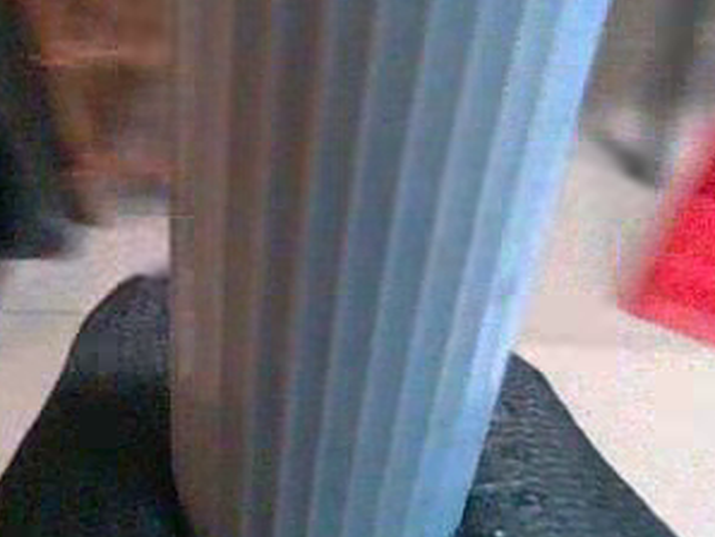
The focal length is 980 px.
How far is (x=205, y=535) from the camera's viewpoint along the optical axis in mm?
64

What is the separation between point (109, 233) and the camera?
1.153m

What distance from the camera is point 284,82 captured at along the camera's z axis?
2.25 inches

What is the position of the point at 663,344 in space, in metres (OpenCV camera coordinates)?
(0.303, 0.076, 1.040)

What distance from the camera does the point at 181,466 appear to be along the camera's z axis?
63mm

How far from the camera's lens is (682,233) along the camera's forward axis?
111.8cm

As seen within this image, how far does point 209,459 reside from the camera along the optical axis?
6.0 centimetres

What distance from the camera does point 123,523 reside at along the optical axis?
0.199ft

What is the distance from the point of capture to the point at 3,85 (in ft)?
3.208

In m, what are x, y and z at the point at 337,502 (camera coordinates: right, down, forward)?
(-0.001, 0.014, 0.059)

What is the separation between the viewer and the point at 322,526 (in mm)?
60

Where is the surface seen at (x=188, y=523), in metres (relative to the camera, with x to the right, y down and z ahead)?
(-0.012, 0.017, 0.065)
